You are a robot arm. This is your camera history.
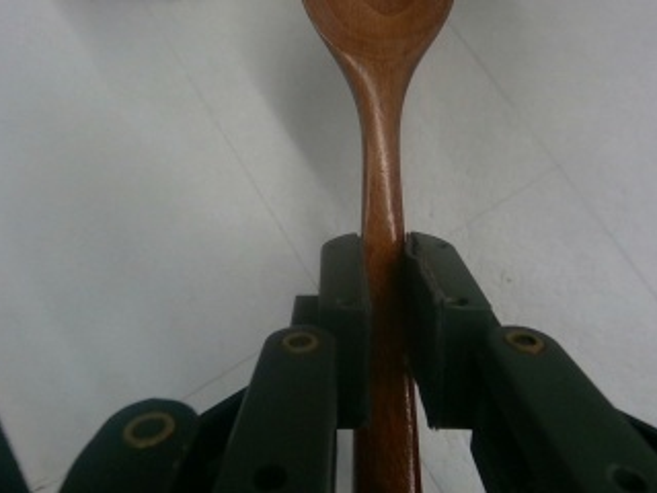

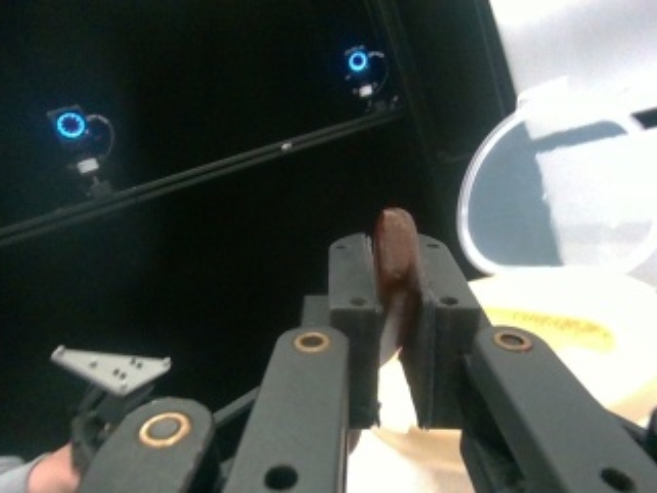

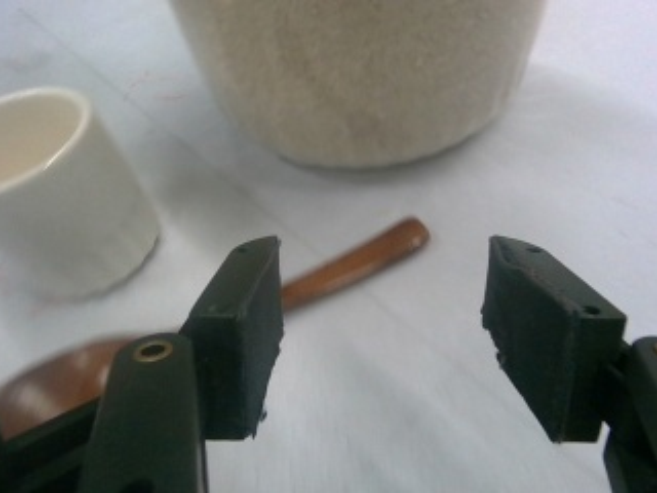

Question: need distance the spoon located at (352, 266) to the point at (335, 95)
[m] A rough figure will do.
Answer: The 3D distance between the spoon located at (352, 266) and the point at (335, 95) comes to 0.07 m.

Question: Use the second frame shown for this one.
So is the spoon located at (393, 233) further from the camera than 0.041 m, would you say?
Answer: yes

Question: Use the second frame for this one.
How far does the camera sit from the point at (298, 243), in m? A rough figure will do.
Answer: Measured from the camera, the point at (298, 243) is 1.38 m away.

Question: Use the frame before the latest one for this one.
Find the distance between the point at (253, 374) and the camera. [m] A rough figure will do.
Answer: From the lens, the point at (253, 374) is about 1.31 m away.

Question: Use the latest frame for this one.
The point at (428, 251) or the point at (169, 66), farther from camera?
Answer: Between the point at (169, 66) and the point at (428, 251), the one that lies farther from the camera is the point at (169, 66).

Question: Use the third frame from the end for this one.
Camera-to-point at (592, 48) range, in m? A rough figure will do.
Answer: The point at (592, 48) has a depth from the camera of 0.16 m.

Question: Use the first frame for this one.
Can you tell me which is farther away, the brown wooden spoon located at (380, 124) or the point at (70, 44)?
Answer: When the brown wooden spoon located at (380, 124) and the point at (70, 44) are compared by camera distance, the farther is the point at (70, 44).

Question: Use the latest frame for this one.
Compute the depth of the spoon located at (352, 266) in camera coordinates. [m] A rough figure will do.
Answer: Measured from the camera, the spoon located at (352, 266) is 0.19 m away.

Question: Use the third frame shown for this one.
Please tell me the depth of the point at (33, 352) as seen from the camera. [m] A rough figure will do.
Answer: From where the picture was taken, the point at (33, 352) is about 0.19 m away.

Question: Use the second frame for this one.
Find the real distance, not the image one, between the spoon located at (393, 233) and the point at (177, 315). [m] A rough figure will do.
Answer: Straight-line distance, the spoon located at (393, 233) to the point at (177, 315): 1.20 m.

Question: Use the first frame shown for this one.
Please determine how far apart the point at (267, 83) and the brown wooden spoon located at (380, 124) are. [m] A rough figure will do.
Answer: The estimated distance from the brown wooden spoon located at (380, 124) to the point at (267, 83) is 0.08 m.

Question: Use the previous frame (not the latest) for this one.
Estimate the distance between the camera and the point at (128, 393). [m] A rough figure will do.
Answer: The depth of the point at (128, 393) is 0.38 m.

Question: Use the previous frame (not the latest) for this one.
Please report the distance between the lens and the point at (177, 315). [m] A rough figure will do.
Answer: The z-distance from the camera to the point at (177, 315) is 1.20 m.

